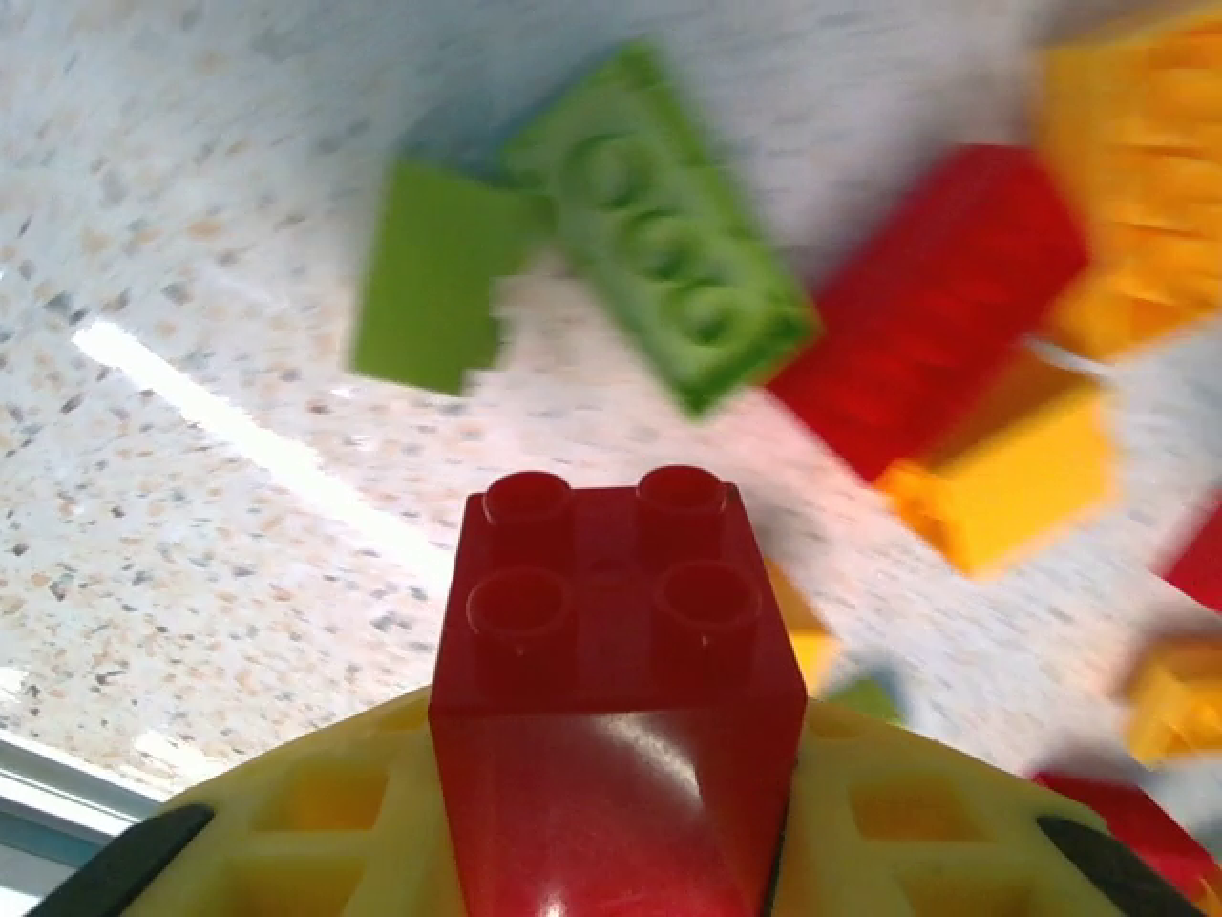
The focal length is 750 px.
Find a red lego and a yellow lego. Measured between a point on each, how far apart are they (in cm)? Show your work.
Red lego: at (927, 310), depth ≈ 14.2 cm
Yellow lego: at (1024, 463), depth ≈ 15.2 cm
Difference across the image ≈ 3.8 cm
Depth difference = 15.2 - 14.2 = 1.0 cm
Straight-line distance = sqrt(difference across the image^2 + depth difference^2) = sqrt(3.8^2 + 1.0^2) = 3.9 cm
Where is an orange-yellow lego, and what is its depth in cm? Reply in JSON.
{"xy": [1131, 106], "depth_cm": 13.4}
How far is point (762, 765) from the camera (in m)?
0.061
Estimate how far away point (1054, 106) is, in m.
0.145
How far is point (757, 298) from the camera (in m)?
0.145
